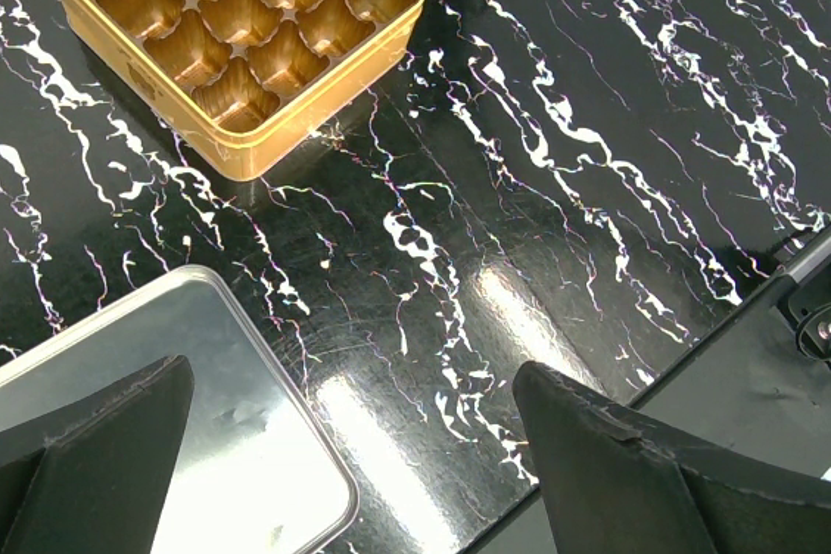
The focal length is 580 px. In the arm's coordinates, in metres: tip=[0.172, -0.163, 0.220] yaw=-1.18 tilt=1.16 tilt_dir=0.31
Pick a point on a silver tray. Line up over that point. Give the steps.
Silver tray: pixel (263, 489)
Spot straight below the gripper: (295, 426)
Error right in the image ≈ -0.017 m
Error up in the image ≈ -0.037 m
Image right, in the arm's axes = (cos(yaw), sin(yaw)) = (cos(-1.18), sin(-1.18)) = (0.381, -0.925)
Image up, in the arm's axes = (-sin(yaw), cos(yaw)) = (0.925, 0.381)
Move = error right × image right + error up × image up = -0.017 × (0.381, -0.925) + (-0.037) × (0.925, 0.381) = (-0.041, 0.002) m
New position = tip + move = (0.172, -0.163) + (-0.041, 0.002) = (0.131, -0.161) m
Length of the move = √((-0.041)² + 0.002²) = 0.041 m
Lined up before moving (within 0.02 m)? 0.041 ≥ 0.02, so no
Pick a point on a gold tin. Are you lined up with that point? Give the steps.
Gold tin: pixel (246, 40)
Spot straight below the gripper: (295, 426)
Error right in the image ≈ -0.045 m
Error up in the image ≈ 0.254 m
Image right, in the arm's axes = (cos(yaw), sin(yaw)) = (cos(-1.18), sin(-1.18)) = (0.381, -0.925)
Image up, in the arm's axes = (-sin(yaw), cos(yaw)) = (0.925, 0.381)
Move = error right × image right + error up × image up = -0.045 × (0.381, -0.925) + 0.254 × (0.925, 0.381) = (0.218, 0.138) m
New position = tip + move = (0.172, -0.163) + (0.218, 0.138) = (0.390, -0.025) m
Length of the move = √(0.218² + 0.138²) = 0.258 m
Lined up (within 0.02 m)? 0.258 ≥ 0.02, so no
